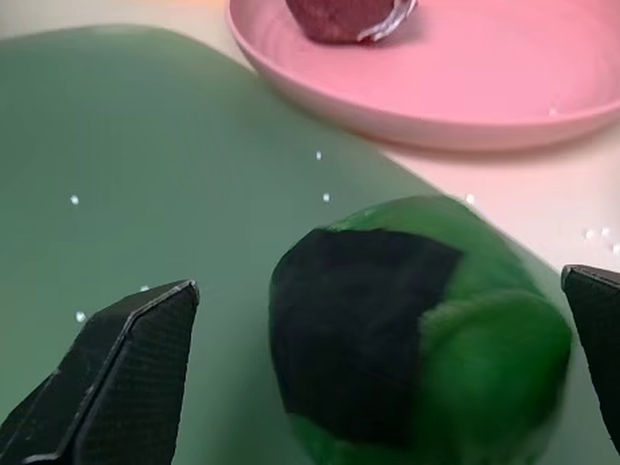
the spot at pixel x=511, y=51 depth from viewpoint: 10 inches
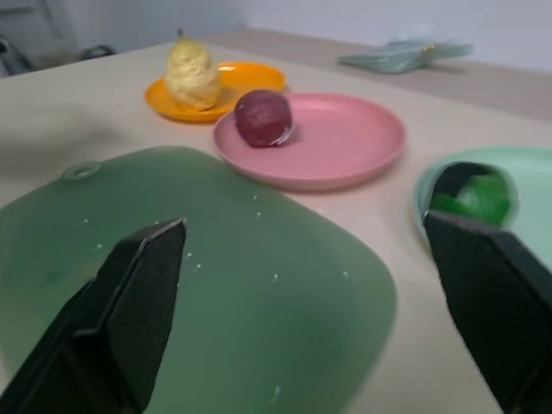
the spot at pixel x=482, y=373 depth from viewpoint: 3 inches
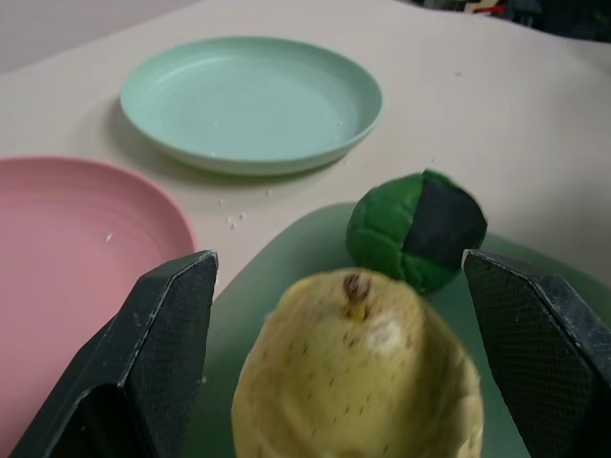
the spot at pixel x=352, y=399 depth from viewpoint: 3 inches
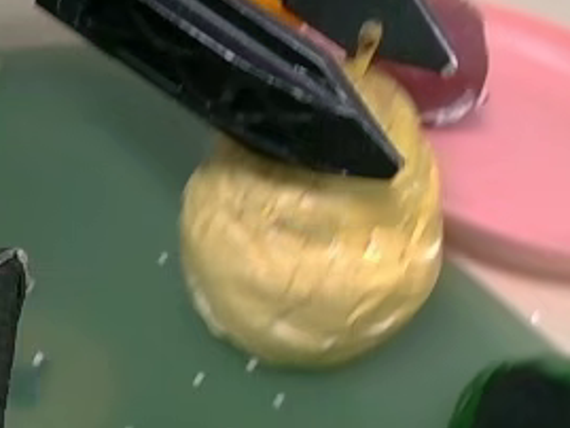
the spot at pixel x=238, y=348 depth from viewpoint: 10 inches
